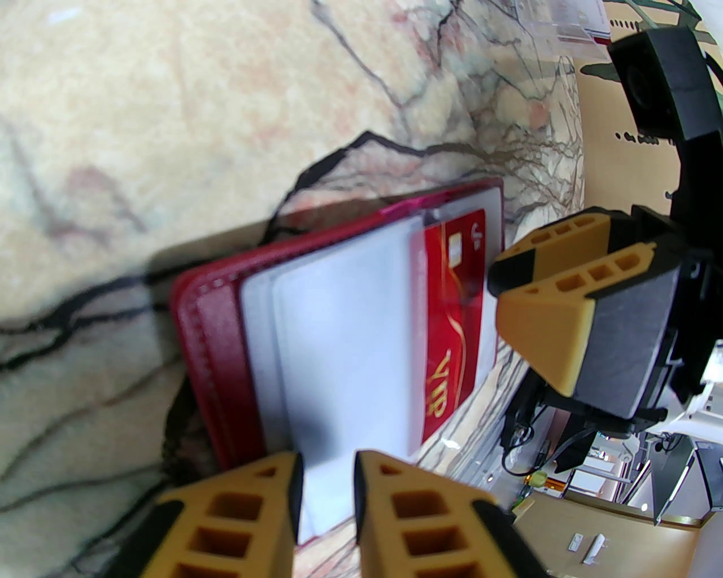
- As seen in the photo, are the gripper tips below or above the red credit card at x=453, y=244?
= below
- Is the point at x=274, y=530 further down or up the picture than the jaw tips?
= down
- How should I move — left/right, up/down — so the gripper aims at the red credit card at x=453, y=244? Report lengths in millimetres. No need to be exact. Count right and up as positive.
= (51, 36)
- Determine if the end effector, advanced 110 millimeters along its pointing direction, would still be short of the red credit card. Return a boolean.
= false
